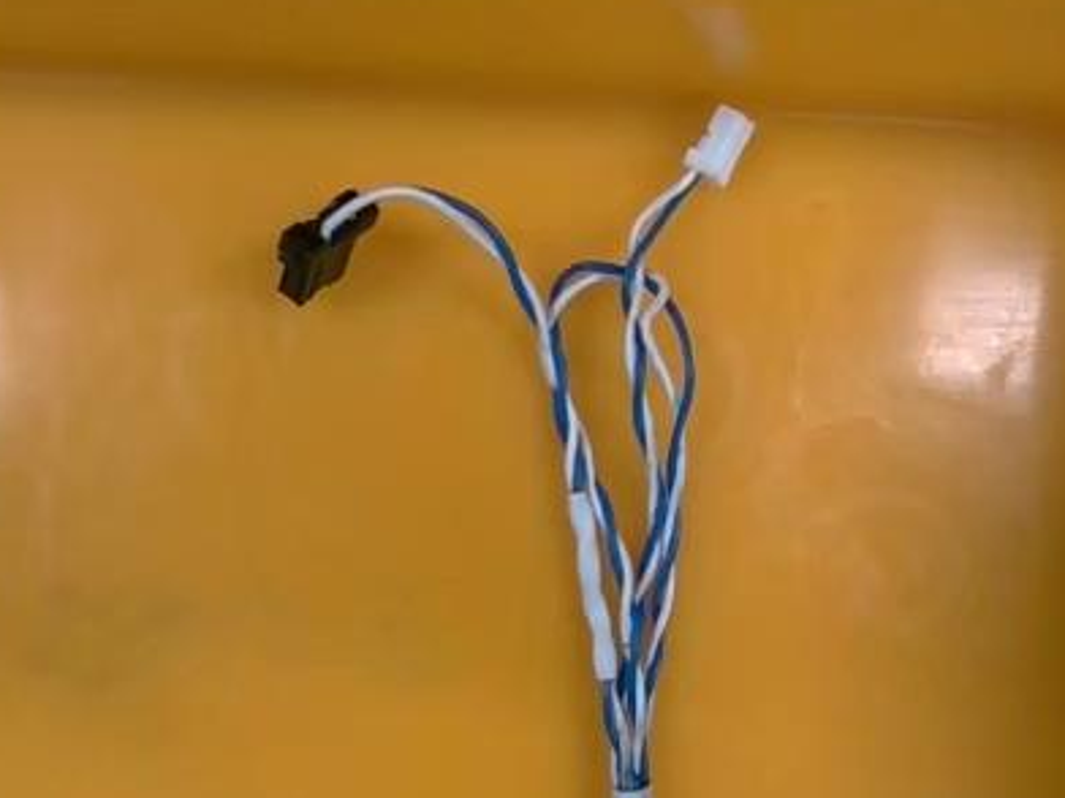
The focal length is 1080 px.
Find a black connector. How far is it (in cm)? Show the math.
Pixel: (302, 253)
Endpoints: (280, 277), (377, 207)
Apparent span = sqrt((377 - 280)^2 + (277 - 207)^2) = 120 px
Actual span: about 1.3 cm
Depth = focal length * actual span / apparent span = 1080 * 1.3 / 120 = 11.7 cm
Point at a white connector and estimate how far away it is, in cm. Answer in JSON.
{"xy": [729, 134], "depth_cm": 12.3}
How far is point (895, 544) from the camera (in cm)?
13.6
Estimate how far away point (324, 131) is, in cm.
12.4
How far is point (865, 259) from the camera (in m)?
0.132
